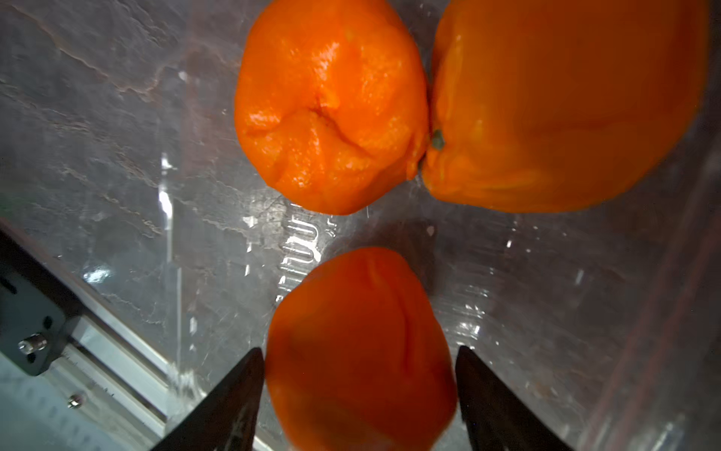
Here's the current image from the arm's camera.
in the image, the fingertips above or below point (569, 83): below
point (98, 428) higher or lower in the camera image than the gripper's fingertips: lower
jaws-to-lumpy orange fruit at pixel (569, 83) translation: 5.5 centimeters right; 8.8 centimeters up; 1.1 centimeters forward
